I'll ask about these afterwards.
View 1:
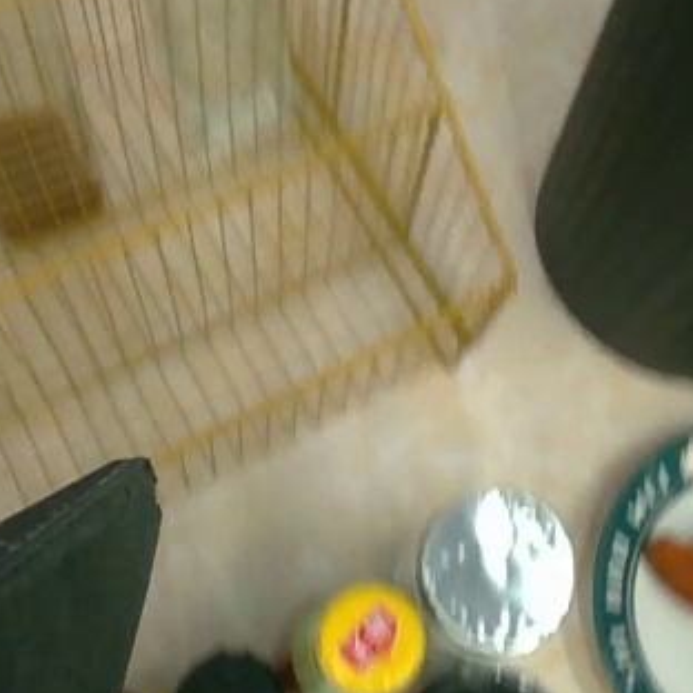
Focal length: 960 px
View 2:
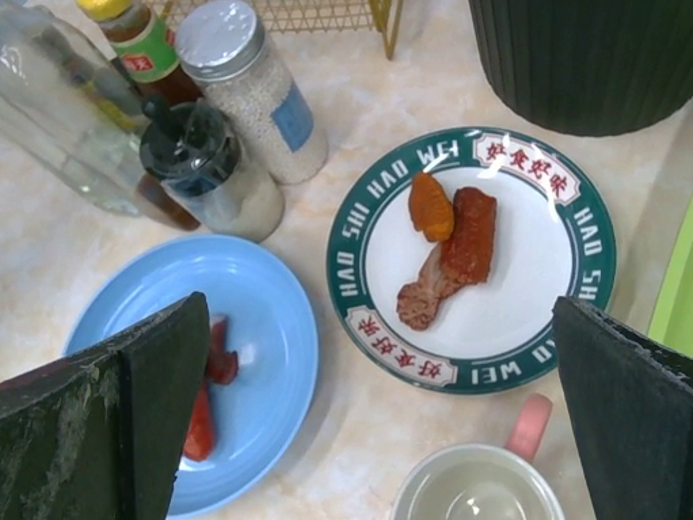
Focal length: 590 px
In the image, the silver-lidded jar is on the left.
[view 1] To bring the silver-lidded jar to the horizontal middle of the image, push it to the left.
